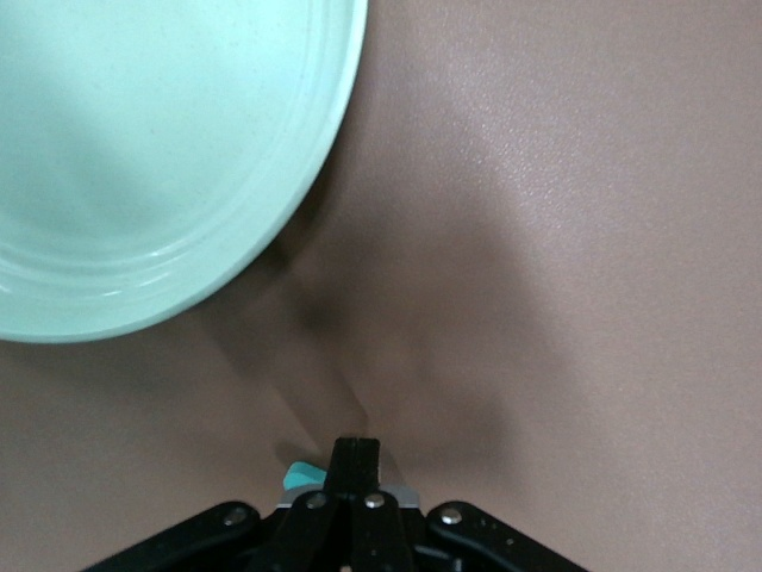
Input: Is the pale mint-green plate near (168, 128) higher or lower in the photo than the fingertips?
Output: higher
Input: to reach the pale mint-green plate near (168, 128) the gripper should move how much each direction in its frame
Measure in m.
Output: left by 0.057; up by 0.114; back by 0.012
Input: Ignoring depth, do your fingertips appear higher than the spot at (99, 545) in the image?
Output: yes
